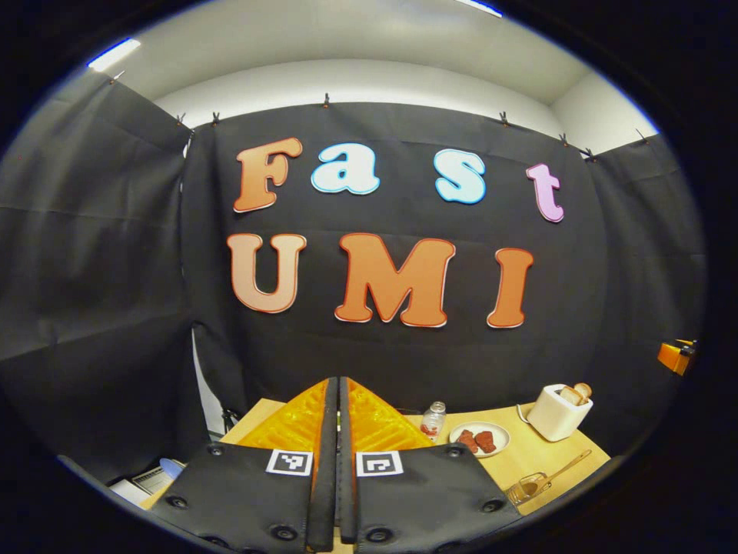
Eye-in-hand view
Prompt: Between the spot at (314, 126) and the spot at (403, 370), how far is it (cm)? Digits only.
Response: 108.6

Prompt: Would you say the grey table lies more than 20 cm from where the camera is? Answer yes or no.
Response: No grey table in view

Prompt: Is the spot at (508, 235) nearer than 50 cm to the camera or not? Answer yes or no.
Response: No

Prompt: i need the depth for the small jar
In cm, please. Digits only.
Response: 52.0

